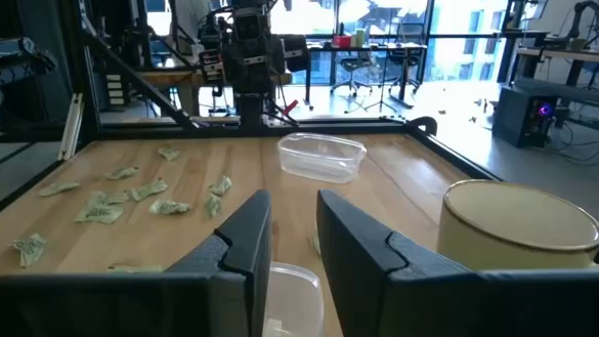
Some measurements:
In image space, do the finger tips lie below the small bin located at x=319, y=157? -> yes
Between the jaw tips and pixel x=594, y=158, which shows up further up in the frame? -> pixel x=594, y=158
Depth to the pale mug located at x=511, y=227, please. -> ~22.0 cm
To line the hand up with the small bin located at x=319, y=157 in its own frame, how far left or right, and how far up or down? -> right 7.0 cm, down 14.7 cm
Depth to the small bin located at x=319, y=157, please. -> ~54.8 cm
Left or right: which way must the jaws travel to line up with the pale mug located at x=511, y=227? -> right
